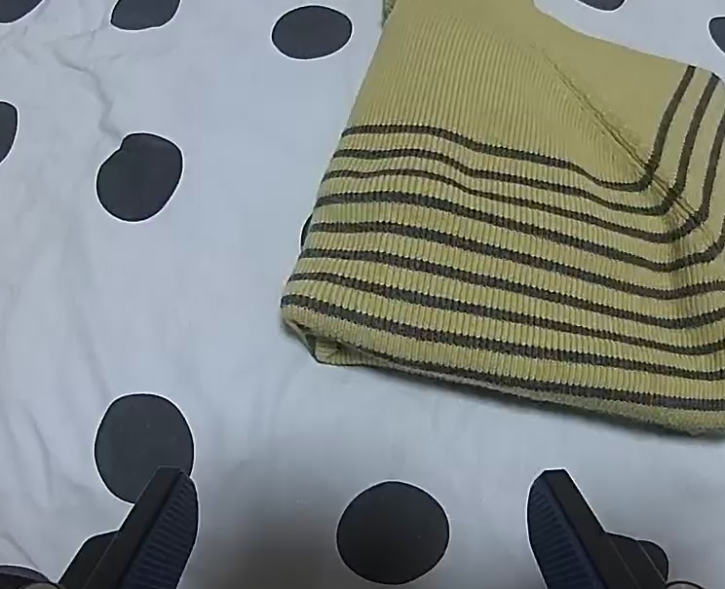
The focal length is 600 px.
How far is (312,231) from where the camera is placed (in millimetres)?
321

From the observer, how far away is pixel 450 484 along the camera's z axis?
297 mm

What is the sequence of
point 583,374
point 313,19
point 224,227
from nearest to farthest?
1. point 583,374
2. point 224,227
3. point 313,19

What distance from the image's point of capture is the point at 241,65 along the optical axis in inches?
15.54

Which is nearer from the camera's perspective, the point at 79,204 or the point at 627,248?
the point at 627,248

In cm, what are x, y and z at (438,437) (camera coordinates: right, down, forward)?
(4.0, 7.4, 30.3)

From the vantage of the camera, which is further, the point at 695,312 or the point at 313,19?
the point at 313,19

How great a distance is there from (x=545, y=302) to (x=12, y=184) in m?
0.345

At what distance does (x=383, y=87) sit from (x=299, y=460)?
21.4cm

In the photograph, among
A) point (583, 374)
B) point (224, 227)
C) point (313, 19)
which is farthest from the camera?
point (313, 19)

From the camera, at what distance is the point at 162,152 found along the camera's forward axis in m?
0.365

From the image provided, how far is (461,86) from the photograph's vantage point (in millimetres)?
328

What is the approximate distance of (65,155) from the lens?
365mm

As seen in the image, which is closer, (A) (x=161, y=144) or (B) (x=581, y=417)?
(B) (x=581, y=417)

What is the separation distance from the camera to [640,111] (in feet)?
1.060

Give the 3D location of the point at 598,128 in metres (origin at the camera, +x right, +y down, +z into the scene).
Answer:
(0.138, -0.098, 0.324)

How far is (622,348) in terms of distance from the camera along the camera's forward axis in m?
0.284

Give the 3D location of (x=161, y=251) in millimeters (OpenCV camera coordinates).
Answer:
(-118, -26, 340)

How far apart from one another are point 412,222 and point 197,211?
135 mm

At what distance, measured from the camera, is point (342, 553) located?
0.962 feet

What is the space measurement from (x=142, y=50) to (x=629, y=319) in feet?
1.233

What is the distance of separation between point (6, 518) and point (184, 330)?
16.4 cm

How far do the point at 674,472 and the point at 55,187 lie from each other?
42.0cm
